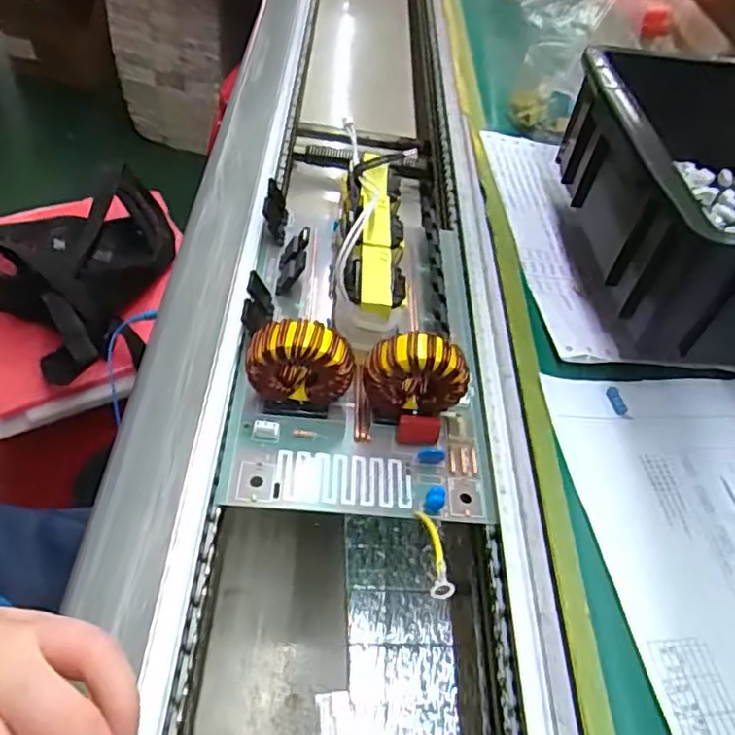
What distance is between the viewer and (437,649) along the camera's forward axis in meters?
0.353

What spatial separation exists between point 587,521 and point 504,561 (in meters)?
0.044

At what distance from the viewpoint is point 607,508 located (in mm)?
301

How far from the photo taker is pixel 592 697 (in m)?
0.239

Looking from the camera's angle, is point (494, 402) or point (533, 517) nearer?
point (533, 517)

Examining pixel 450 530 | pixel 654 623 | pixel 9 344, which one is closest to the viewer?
pixel 654 623

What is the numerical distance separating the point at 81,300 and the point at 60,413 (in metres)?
0.116

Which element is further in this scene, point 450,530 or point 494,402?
point 450,530

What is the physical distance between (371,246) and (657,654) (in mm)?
234

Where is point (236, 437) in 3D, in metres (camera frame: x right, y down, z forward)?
(-0.065, 0.035, 0.313)

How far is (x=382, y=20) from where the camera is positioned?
3.749 ft

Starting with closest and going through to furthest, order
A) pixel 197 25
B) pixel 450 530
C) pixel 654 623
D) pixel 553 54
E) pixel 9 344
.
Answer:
pixel 654 623, pixel 450 530, pixel 553 54, pixel 9 344, pixel 197 25

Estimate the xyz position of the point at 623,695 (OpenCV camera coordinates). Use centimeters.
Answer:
(10.1, 12.9, 24.7)

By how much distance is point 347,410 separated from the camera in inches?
13.25

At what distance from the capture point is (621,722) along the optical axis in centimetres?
24.0

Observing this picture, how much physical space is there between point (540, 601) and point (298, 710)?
0.150 metres

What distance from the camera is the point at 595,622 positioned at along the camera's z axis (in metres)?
0.263

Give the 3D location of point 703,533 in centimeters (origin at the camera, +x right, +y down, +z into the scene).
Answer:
(16.4, 8.1, 30.7)

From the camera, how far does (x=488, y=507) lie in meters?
0.307

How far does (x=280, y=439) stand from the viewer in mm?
314

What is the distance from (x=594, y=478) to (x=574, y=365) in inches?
2.91

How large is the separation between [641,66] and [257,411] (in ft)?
1.086

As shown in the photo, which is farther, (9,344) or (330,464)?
(9,344)
